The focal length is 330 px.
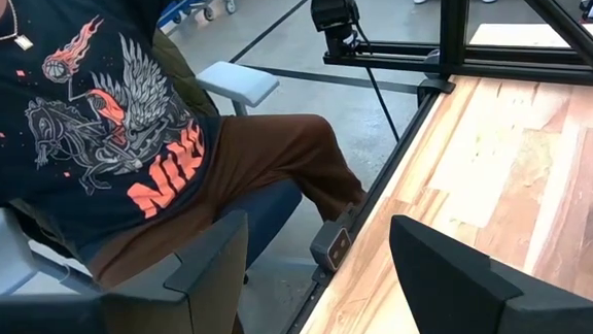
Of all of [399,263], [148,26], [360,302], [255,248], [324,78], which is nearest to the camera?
[399,263]

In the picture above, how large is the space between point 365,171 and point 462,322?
149.5cm

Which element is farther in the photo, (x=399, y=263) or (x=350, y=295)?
(x=350, y=295)

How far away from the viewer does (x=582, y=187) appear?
1.362ft

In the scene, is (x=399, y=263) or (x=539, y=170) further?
(x=539, y=170)

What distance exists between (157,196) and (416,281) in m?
0.626

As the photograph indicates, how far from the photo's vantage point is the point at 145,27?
59.5 cm

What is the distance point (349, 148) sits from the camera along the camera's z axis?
1673mm

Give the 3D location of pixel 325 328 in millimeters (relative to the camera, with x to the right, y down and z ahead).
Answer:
(34, 186, 383)

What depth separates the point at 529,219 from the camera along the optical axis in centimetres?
40.6

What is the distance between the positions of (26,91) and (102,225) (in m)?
0.255

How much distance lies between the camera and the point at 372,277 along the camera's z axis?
1.348 ft

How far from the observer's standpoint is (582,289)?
34.2cm

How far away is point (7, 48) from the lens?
45.0cm

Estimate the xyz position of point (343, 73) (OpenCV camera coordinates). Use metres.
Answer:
(0.300, -0.598, 2.160)

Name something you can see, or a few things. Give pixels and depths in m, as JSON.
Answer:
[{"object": "person", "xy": [113, 137], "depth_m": 0.556}]

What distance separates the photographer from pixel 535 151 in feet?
1.543

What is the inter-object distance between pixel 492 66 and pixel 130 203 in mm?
699
